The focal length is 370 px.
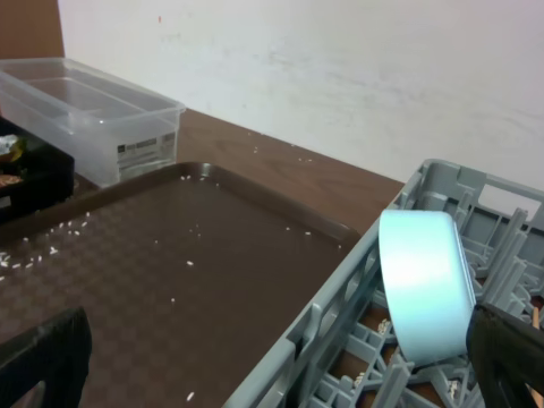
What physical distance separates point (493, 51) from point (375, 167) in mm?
236

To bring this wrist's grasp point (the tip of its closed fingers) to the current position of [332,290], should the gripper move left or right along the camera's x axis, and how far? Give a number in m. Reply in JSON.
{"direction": "right", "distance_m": 0.035}

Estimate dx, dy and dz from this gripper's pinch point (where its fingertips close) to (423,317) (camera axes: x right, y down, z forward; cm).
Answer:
(9.1, 3.6, 12.8)

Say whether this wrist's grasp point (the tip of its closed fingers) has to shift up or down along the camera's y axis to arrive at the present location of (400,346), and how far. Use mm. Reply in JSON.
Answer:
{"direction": "down", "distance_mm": 56}

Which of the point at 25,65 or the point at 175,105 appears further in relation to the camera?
the point at 25,65

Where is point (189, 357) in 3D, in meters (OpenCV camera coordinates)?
(-0.062, 0.117, 0.281)

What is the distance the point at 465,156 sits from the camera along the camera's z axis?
0.548 meters

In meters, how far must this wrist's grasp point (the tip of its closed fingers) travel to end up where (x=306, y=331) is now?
0.122

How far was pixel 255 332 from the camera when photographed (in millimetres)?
308

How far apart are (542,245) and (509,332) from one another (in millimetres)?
424

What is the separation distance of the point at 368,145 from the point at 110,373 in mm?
506

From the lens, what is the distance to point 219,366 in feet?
0.909

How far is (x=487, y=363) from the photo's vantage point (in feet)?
0.268

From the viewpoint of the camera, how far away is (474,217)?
450 millimetres

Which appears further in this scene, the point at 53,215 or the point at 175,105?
the point at 175,105

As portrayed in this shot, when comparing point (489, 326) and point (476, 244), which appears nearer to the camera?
point (489, 326)

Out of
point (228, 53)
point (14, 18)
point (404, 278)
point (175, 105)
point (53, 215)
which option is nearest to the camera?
point (404, 278)

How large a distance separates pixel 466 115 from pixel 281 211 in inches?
12.19

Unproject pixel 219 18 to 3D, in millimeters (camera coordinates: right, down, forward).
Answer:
(-98, -346, 685)

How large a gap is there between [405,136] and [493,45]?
16.9 cm

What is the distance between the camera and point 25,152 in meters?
0.479

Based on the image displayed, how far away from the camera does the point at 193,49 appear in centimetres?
74.1

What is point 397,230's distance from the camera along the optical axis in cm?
24.9

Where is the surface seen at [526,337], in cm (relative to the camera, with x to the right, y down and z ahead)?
(5.1, 2.7, 7.2)

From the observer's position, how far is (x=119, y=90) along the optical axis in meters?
0.581

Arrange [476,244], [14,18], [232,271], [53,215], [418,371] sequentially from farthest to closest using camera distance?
[14,18], [476,244], [53,215], [232,271], [418,371]

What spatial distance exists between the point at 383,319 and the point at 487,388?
264 mm
